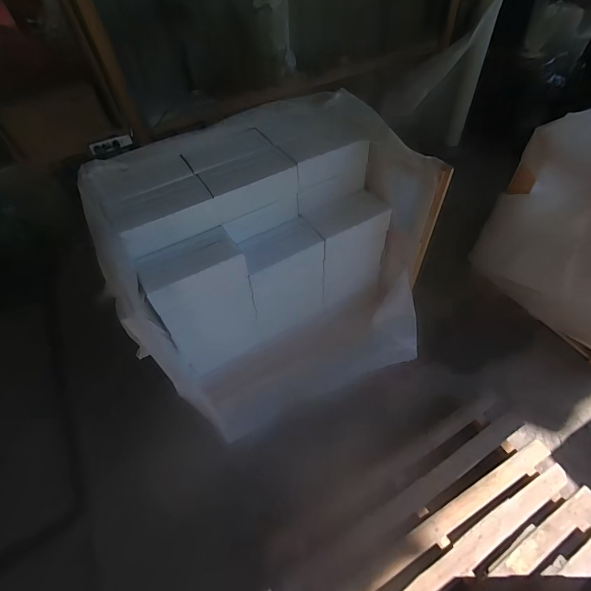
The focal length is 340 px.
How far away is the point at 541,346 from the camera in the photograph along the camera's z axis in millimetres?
1543

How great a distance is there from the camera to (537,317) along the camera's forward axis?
1552mm

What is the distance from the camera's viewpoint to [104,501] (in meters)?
1.494

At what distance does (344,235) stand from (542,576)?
4.351ft

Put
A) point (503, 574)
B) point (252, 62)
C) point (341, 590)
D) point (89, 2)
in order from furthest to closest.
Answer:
point (252, 62) > point (89, 2) > point (341, 590) > point (503, 574)

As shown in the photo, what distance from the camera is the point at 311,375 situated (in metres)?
1.433

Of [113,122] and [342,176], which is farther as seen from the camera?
[113,122]

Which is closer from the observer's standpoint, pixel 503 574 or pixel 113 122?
pixel 503 574

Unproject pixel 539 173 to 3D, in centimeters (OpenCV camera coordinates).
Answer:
(99.1, -49.4, 136.1)

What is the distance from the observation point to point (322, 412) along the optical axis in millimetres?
1404

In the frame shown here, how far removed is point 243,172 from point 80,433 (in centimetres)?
132.6

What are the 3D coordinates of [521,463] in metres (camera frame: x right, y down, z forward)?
(0.810, 0.601, 1.203)

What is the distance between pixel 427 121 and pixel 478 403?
6.478 feet

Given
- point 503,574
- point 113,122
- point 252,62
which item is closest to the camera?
point 503,574

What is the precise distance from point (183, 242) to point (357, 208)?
72.6 centimetres

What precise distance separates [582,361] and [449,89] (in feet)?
6.133

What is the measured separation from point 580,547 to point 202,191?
1.707 m

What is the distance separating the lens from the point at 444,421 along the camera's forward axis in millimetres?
1293

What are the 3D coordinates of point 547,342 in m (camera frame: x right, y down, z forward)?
(1.148, 0.214, 1.528)

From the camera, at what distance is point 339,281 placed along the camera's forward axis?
1470 millimetres

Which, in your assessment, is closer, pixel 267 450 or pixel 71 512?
pixel 267 450

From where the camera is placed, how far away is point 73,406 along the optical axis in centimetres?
149.6

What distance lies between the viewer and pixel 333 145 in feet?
4.496
